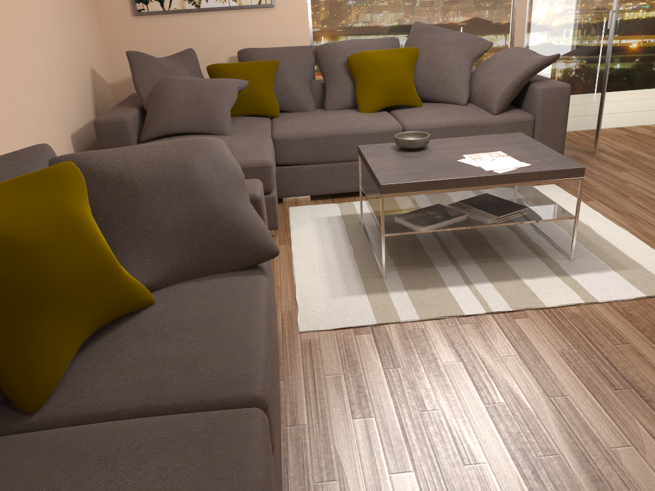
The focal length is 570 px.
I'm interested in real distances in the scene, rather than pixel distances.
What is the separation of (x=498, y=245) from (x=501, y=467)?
1.80 metres

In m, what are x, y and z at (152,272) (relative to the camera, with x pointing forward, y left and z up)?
(1.96, 0.60, -0.09)

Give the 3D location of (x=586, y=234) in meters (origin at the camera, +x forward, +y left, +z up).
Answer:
(3.58, -1.63, 0.07)

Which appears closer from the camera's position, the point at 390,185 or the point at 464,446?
the point at 464,446

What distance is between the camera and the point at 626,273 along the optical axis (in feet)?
10.1

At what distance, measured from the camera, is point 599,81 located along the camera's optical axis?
4.97 metres

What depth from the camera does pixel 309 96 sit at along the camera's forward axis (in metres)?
4.94

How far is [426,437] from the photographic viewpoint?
81.2 inches

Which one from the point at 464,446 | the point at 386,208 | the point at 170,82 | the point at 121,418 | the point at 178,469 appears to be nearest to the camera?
the point at 178,469

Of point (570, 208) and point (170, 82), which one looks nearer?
point (570, 208)

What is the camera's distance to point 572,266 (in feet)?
10.5

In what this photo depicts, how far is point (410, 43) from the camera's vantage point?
16.3 ft

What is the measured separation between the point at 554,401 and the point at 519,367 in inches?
9.2

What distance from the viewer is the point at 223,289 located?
2.00 m

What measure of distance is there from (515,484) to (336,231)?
2.26 meters

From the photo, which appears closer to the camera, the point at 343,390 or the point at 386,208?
the point at 343,390

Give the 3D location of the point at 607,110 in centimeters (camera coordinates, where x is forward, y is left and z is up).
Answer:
(677, -335, 161)

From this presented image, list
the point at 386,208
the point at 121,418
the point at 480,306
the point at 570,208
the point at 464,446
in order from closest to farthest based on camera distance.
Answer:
1. the point at 121,418
2. the point at 464,446
3. the point at 480,306
4. the point at 386,208
5. the point at 570,208

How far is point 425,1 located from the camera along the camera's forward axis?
17.5 feet

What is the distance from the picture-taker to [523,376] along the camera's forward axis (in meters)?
2.35

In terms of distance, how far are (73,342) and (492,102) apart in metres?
3.68

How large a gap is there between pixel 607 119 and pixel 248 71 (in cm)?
414

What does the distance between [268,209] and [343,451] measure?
2041mm
